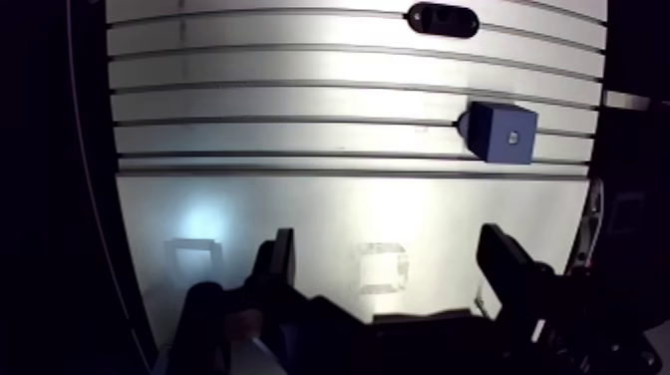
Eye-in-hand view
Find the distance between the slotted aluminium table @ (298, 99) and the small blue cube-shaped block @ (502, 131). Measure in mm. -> Straight line: 280 millimeters.
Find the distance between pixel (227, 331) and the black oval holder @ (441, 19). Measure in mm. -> Straight line: 474 millimeters.
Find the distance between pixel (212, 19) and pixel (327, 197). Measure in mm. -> Straight line: 301 millimeters.
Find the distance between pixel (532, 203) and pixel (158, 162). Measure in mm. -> Straight line: 604 millimeters.
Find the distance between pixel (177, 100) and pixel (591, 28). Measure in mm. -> Straight line: 662 millimeters.
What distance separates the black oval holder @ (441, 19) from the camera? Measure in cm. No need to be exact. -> I'd say 45 centimeters.
